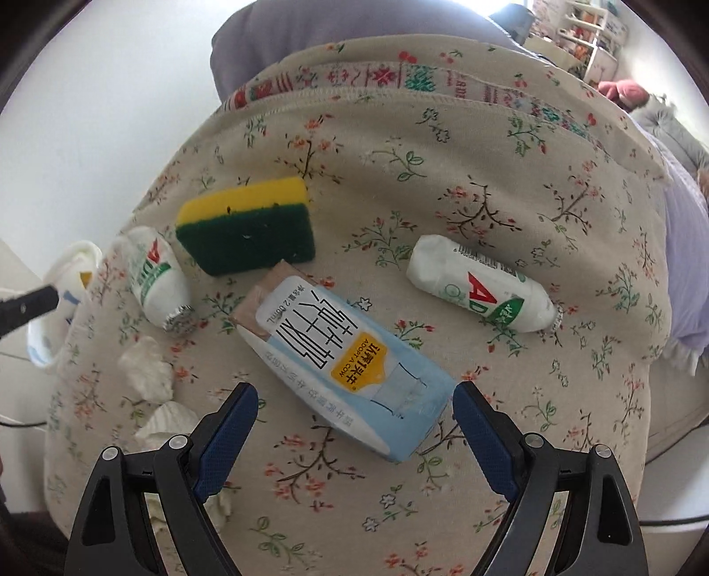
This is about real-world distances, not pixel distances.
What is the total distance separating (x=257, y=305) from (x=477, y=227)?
139mm

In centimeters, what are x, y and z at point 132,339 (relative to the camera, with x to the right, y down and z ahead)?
(-17.8, 2.2, 16.2)

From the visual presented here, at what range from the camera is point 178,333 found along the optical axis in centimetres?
15.5

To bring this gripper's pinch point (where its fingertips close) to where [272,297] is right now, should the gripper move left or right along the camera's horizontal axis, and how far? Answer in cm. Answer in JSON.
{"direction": "left", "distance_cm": 4.6}

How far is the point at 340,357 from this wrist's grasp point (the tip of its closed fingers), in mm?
17

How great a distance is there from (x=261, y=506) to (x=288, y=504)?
1.7cm

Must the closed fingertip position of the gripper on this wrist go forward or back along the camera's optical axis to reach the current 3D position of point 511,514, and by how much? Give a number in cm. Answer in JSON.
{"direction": "back", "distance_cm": 8.5}

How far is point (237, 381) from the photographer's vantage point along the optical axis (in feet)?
0.514

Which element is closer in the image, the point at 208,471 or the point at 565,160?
the point at 208,471

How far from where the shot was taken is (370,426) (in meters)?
0.119

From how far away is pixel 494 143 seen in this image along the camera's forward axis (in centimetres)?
12.8

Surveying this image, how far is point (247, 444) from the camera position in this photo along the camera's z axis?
140 millimetres

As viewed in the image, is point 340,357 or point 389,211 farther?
point 389,211

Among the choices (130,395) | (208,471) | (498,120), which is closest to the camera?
(208,471)

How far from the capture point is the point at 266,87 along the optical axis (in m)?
0.150

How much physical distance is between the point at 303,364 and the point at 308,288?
4.1cm

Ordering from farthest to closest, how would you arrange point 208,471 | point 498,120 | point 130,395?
1. point 130,395
2. point 498,120
3. point 208,471

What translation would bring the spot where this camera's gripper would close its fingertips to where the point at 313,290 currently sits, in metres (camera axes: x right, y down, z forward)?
(-0.024, -0.048, 0.014)

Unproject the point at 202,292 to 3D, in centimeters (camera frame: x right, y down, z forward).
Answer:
(-11.5, -1.5, 18.2)

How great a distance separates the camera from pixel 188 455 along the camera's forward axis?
2.46 inches

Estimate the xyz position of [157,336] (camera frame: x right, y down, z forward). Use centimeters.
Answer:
(-15.0, 1.8, 16.5)

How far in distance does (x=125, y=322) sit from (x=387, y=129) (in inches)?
9.69

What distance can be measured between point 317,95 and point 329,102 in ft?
0.039

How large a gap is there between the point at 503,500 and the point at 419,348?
0.401 ft

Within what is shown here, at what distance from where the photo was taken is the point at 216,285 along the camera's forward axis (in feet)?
0.605

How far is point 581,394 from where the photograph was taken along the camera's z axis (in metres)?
0.157
